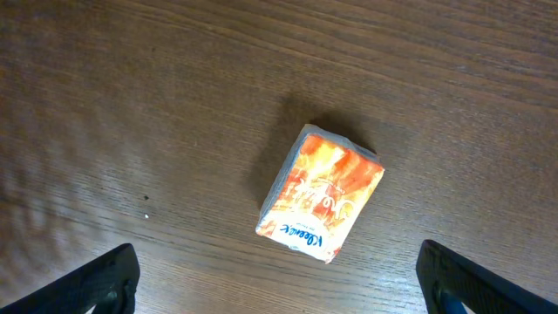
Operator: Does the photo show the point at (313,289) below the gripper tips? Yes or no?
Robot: yes
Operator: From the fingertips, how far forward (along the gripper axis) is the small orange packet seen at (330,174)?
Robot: around 0.074 m
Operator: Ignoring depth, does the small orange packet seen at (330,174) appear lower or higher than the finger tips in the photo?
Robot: higher
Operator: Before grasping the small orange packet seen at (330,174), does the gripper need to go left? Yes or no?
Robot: no
